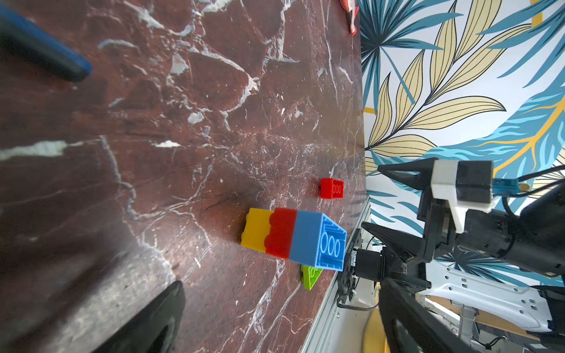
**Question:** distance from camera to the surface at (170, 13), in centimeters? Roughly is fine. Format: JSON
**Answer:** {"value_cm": 12}

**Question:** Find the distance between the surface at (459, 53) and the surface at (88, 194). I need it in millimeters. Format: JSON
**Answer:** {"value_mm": 774}

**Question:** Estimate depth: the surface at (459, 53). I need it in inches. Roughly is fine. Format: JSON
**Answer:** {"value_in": 21}

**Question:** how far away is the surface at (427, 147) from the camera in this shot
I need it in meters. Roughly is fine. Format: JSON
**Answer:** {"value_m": 0.62}

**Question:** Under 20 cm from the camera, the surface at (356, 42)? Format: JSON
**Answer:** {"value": false}

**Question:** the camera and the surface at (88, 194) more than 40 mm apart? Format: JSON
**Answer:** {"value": true}

